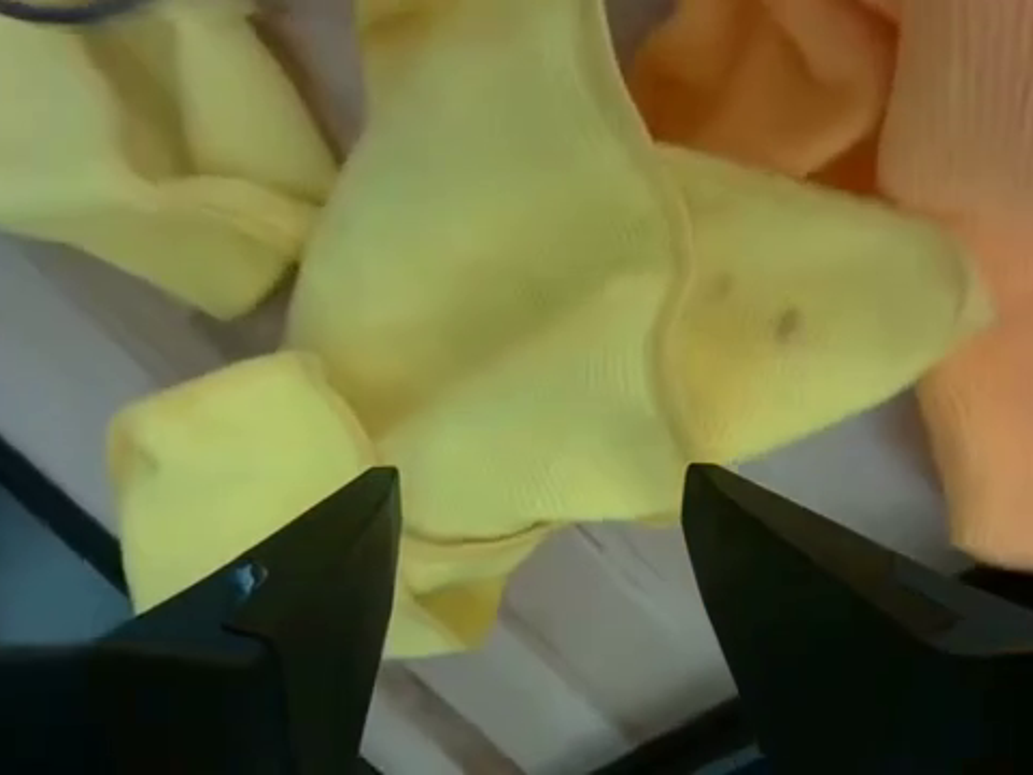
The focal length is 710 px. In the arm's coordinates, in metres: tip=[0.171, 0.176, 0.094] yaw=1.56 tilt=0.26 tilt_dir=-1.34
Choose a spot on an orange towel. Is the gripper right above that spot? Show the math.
Orange towel: pixel (1001, 108)
Where the gripper would land: (595, 390)
Offset right in the image ≈ 0.066 m
Offset up in the image ≈ 0.057 m
Image right, in the arm's axes = (cos(yaw), sin(yaw)) = (cos(1.56), sin(1.56)) = (0.011, 1.000)
Image up, in the arm's axes = (-sin(yaw), cos(yaw)) = (-1.000, 0.011)
Move = offset right × image right + offset up × image up = 0.066 × (0.011, 1.000) + 0.057 × (-1.000, 0.011) = (-0.056, 0.067) m
Goal = tip + move = (0.171, 0.176) + (-0.056, 0.067) = (0.115, 0.243) m
Distance to move = √((-0.056)² + 0.067²) = 0.087 m
Lined up (within 0.02 m)? 0.087 ≥ 0.02, so no
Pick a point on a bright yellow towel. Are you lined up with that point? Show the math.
Bright yellow towel: pixel (599, 308)
Where the gripper would land: (595, 390)
Offset right in the image ≈ -0.001 m
Offset up in the image ≈ 0.017 m
Image right, in the arm's axes = (cos(yaw), sin(yaw)) = (cos(1.56), sin(1.56)) = (0.011, 1.000)
Image up, in the arm's axes = (-sin(yaw), cos(yaw)) = (-1.000, 0.011)
Move = offset right × image right + offset up × image up = -0.001 × (0.011, 1.000) + 0.017 × (-1.000, 0.011) = (-0.017, -0.001) m
Goal = tip + move = (0.171, 0.176) + (-0.017, -0.001) = (0.154, 0.175) m
Distance to move = √((-0.017)² + (-0.001)²) = 0.017 m
Lined up (within 0.02 m)? 0.017 < 0.02, so yes
